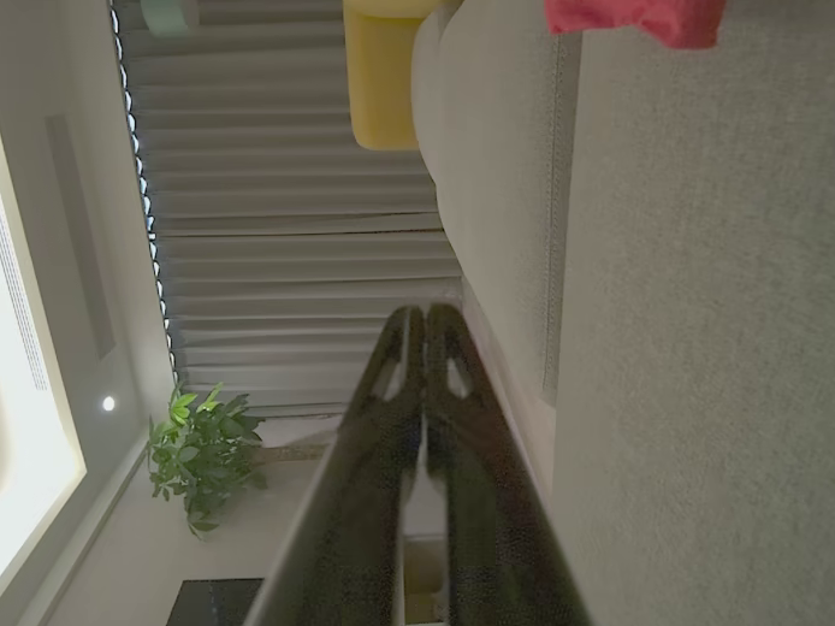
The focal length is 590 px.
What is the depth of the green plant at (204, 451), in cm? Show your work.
True span ≈ 62.3 cm
Endpoints: (170, 410), (237, 492)
Span in the image = √((237 - 170)² + (492 - 410)²) = 106 px
Distance = focal length · true span / span in the image = 590 · 62.3 / 106 = 346.8 cm
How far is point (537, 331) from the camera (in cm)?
62.7
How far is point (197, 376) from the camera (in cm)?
414.9
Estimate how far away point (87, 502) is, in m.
3.438
